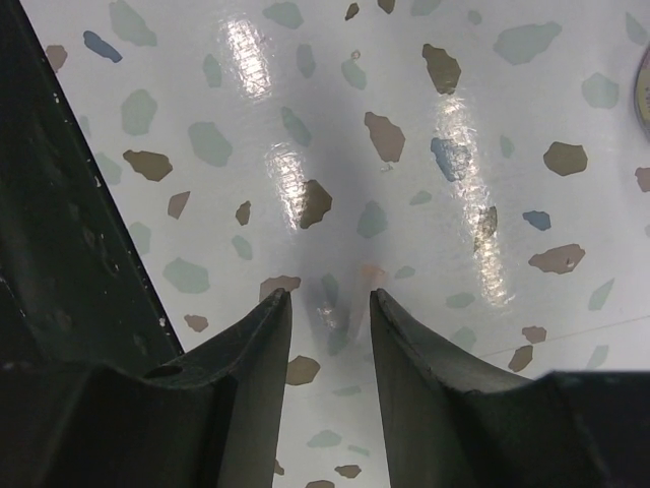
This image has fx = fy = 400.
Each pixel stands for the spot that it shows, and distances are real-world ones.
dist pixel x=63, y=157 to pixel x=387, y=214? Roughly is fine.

Around 14 centimeters

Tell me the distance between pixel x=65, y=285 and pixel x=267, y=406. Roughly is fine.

Around 13 centimeters

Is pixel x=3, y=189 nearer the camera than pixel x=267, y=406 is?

No

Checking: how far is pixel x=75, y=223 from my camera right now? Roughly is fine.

Around 17 centimeters

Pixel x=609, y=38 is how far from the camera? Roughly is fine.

Around 14 centimeters

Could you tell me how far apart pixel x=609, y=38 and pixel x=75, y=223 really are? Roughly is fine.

Around 22 centimeters

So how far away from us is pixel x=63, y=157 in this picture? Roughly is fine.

Around 16 centimeters

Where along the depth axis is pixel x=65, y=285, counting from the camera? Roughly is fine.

Around 18 centimeters

